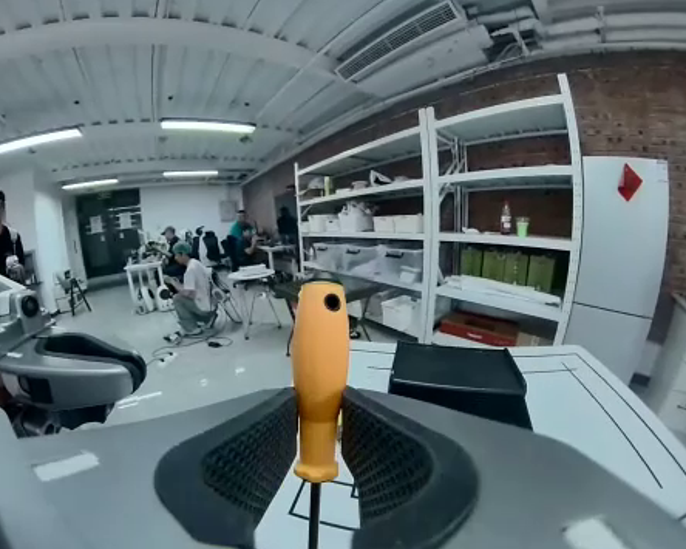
[INFO] point x=464, y=296 distance from viewpoint: 171 cm
[INFO] point x=192, y=283 camera distance: 214 cm
[INFO] straight-line distance point x=390, y=150 to point x=464, y=296: 160 cm
[INFO] point x=322, y=65 → point x=192, y=283 length: 263 cm
[INFO] point x=450, y=263 depth from viewpoint: 229 cm
[INFO] distance point x=155, y=221 to point x=450, y=263: 648 cm
[INFO] point x=322, y=65 depth value: 190 cm
